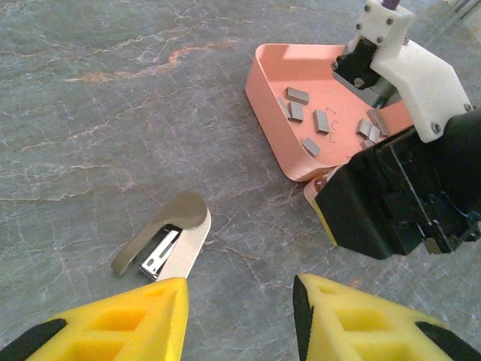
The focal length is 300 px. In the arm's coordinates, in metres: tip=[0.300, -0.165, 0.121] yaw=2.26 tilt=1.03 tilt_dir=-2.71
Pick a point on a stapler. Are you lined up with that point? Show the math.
Stapler: pixel (161, 241)
Going straight down, the gripper lands at: (175, 320)
Gap right in the image: about -0.016 m
Gap up in the image: about 0.042 m
Image right, in the arm's axes = (cos(yaw), sin(yaw)) = (cos(2.26), sin(2.26)) = (-0.636, 0.772)
Image up, in the arm's axes = (-sin(yaw), cos(yaw)) = (-0.772, -0.636)
Move = gap right * image right + gap up * image up = -0.016 * (-0.636, 0.772) + 0.042 * (-0.772, -0.636) = (-0.022, -0.039) m
Target = tip + move = (0.300, -0.165) + (-0.022, -0.039) = (0.278, -0.204) m
Length of the move = sqrt((-0.022)^2 + (-0.039)^2) = 0.045 m
Lined up (within 0.02 m)? 0.045 >= 0.02, so no
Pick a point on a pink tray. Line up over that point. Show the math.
Pink tray: pixel (267, 113)
Going straight down, the gripper lands at: (175, 320)
Gap right in the image: about 0.058 m
Gap up in the image: about 0.162 m
Image right, in the arm's axes = (cos(yaw), sin(yaw)) = (cos(2.26), sin(2.26)) = (-0.636, 0.772)
Image up, in the arm's axes = (-sin(yaw), cos(yaw)) = (-0.772, -0.636)
Move = gap right * image right + gap up * image up = 0.058 * (-0.636, 0.772) + 0.162 * (-0.772, -0.636) = (-0.162, -0.058) m
Target = tip + move = (0.300, -0.165) + (-0.162, -0.058) = (0.138, -0.223) m
Length of the move = sqrt((-0.162)^2 + (-0.058)^2) = 0.172 m
Already lined up (within 0.02 m)? 0.172 >= 0.02, so no
